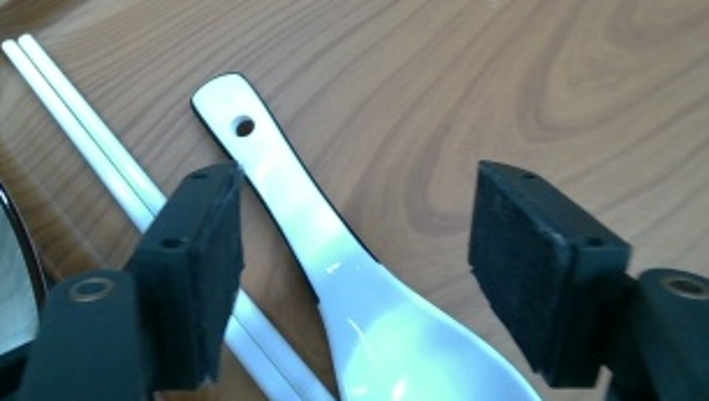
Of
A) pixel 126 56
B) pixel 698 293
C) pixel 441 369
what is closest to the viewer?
pixel 698 293

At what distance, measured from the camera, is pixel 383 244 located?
0.456 ft

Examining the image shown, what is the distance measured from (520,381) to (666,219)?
0.245 feet

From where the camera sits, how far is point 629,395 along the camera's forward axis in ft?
0.243

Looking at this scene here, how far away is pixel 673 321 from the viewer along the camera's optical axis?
0.066 m

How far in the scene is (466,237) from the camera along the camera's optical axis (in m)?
0.143

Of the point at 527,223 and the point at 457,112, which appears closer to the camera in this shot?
the point at 527,223

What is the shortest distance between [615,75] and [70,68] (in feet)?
0.543

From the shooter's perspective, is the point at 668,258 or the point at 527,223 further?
the point at 668,258

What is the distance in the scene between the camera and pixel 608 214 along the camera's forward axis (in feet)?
0.498

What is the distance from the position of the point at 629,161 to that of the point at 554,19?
0.051m

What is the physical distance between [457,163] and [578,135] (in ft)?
0.131

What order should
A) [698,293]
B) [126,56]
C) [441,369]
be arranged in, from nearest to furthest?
[698,293], [441,369], [126,56]

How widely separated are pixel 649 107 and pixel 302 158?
0.111m

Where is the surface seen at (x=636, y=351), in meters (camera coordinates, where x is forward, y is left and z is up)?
(0.073, -0.040, -0.021)

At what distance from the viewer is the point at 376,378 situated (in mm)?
119

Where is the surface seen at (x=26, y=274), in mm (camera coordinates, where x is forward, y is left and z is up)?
(98, 67, -15)

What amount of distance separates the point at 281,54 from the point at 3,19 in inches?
3.01

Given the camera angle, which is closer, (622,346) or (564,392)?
(622,346)

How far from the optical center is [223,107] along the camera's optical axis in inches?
5.30

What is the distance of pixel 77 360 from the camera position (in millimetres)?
56

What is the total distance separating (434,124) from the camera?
0.493 ft

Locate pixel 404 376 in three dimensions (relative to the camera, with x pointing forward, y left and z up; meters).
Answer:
(0.119, -0.012, -0.041)
